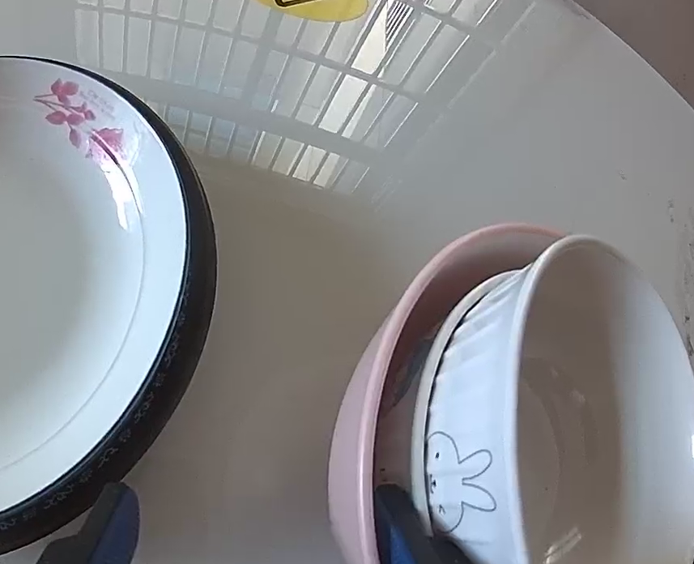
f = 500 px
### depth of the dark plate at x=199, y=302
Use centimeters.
14.8 cm

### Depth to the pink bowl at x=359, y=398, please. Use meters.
0.111 m

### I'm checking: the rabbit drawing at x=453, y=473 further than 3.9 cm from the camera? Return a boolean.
true

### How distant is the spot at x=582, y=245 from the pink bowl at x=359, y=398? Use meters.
0.078 m

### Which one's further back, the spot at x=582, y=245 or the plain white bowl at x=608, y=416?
the plain white bowl at x=608, y=416

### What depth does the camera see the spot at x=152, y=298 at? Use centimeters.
14.0 cm

